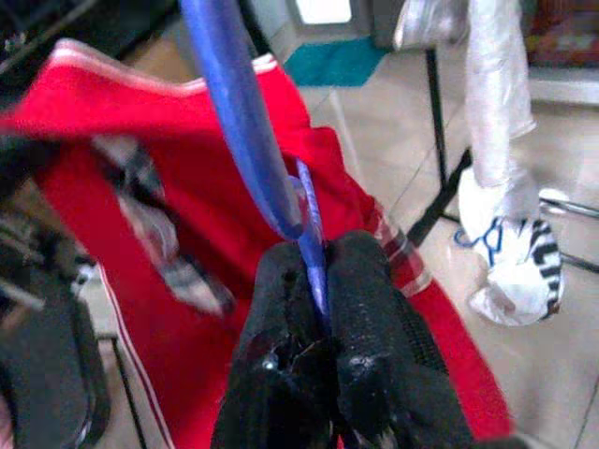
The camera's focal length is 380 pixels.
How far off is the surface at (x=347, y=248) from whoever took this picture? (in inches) 3 in
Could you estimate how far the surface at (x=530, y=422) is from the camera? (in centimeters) 74 cm
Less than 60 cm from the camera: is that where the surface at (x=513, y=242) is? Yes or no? No
